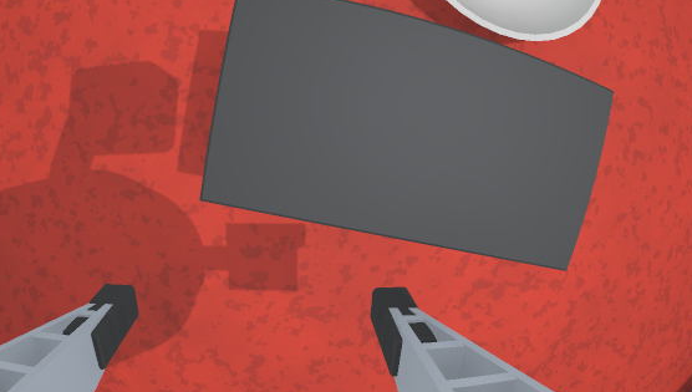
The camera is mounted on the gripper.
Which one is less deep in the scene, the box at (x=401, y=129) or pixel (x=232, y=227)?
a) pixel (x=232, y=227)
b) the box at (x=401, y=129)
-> b
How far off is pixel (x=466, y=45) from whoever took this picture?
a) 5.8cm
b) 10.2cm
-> b
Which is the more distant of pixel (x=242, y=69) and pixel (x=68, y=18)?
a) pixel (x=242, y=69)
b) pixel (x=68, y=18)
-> b
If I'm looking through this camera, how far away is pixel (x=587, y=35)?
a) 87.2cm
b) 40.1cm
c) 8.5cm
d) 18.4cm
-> d
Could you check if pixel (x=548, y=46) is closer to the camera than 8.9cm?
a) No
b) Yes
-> a
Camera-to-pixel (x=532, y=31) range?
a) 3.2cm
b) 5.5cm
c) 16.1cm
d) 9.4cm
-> c
